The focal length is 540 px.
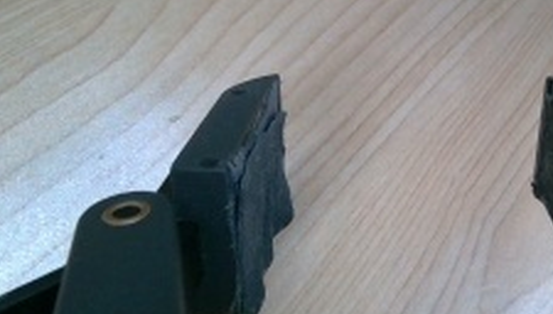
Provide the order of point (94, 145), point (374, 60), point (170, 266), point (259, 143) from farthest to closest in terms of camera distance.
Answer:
point (374, 60) → point (94, 145) → point (259, 143) → point (170, 266)

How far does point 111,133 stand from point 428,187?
0.085 meters

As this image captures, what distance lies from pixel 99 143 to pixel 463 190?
0.099 metres

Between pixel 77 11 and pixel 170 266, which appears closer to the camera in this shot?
pixel 170 266

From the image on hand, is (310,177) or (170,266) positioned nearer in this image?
(170,266)

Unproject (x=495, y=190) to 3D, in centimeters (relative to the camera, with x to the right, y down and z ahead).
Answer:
(6.5, 1.0, 15.3)

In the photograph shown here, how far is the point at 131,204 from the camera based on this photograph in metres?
0.075

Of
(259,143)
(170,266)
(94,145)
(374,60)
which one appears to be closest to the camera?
(170,266)

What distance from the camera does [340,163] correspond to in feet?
0.483

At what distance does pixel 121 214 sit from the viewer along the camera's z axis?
7.5cm

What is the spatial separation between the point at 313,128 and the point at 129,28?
0.186 ft

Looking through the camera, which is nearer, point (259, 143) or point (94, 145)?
point (259, 143)

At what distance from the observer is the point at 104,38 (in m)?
0.147

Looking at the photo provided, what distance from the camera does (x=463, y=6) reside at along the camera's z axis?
6.84 inches

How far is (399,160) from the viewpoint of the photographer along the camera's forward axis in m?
0.151

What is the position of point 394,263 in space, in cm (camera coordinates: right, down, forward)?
(3.1, 2.8, 14.1)

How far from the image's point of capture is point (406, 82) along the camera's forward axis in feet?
0.524

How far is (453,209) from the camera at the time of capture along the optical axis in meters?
0.149

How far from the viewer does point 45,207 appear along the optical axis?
131 mm

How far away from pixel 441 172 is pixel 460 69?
0.037 metres

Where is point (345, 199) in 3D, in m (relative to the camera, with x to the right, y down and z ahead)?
(0.019, 0.011, 0.144)

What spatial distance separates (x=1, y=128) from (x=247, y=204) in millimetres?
81
